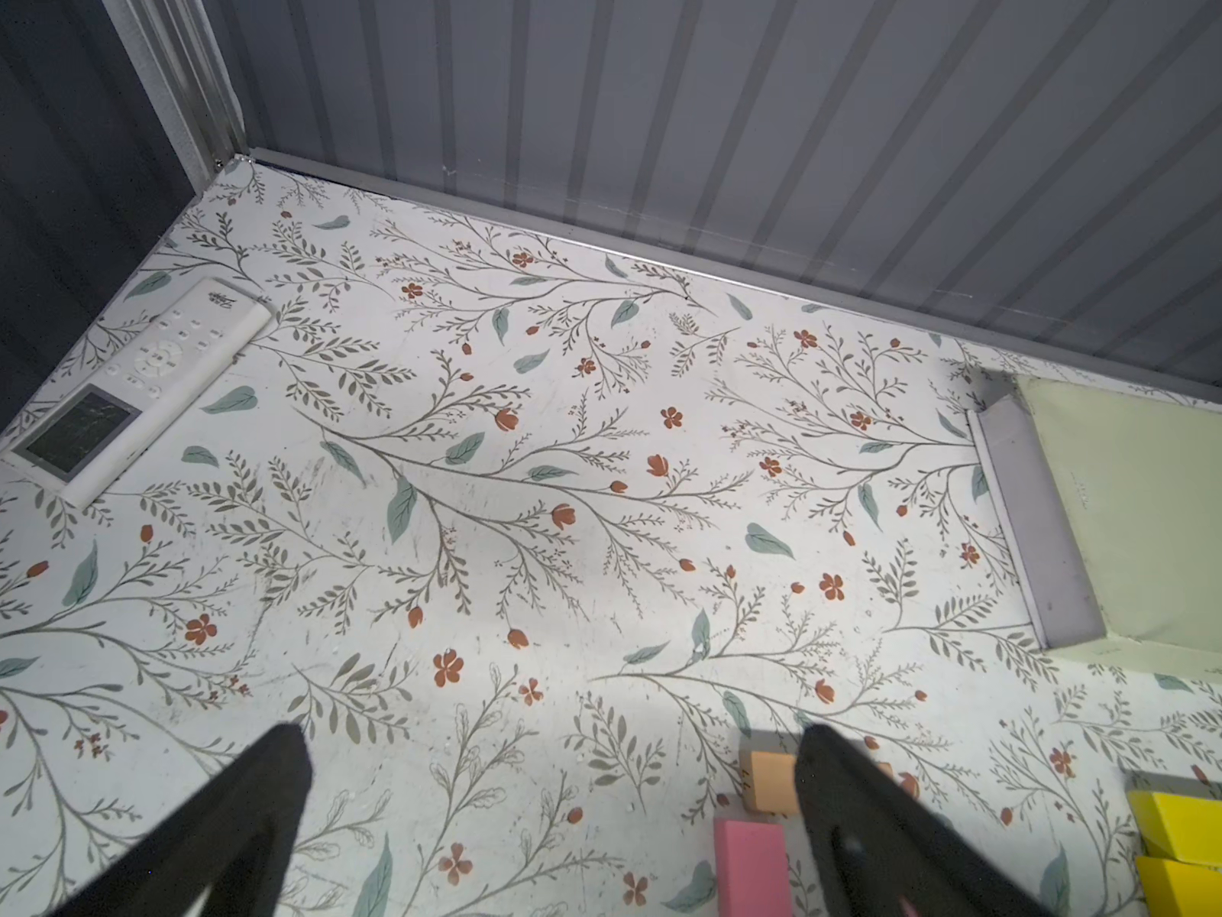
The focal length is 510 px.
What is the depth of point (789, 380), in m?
0.393
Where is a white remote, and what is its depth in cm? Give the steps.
Position in the image: (88, 437)
Endpoints: (111, 357), (170, 423)
Apparent size = sqrt((170 - 111)^2 + (423 - 357)^2) = 89 px
Physical size ≈ 5.5 cm
Depth = focal length * physical size / apparent size = 510 * 5.5 / 89 = 31.5 cm
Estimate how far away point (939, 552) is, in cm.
33.9
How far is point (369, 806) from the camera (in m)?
0.239
